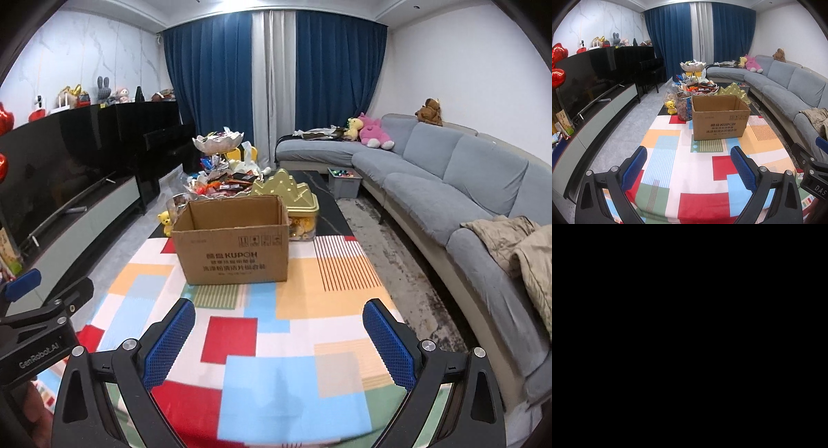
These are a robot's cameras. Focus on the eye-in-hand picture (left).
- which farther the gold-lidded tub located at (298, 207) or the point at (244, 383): The gold-lidded tub located at (298, 207).
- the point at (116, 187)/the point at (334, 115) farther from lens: The point at (334, 115).
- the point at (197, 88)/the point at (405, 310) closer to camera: The point at (405, 310).
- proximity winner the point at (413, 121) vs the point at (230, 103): The point at (413, 121).
